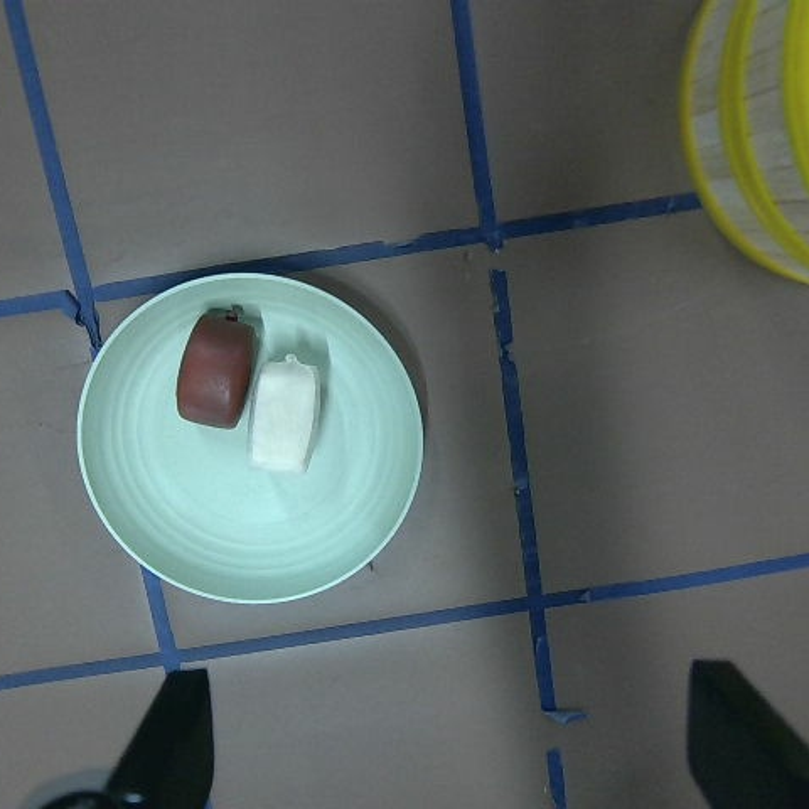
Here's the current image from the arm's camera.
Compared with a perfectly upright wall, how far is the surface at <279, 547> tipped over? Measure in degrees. 70 degrees
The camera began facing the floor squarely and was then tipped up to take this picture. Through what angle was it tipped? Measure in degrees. 13 degrees
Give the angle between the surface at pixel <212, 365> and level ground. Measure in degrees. 13 degrees
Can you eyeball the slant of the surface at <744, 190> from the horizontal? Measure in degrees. 87 degrees
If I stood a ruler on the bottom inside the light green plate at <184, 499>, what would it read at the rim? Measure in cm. 2.5 cm
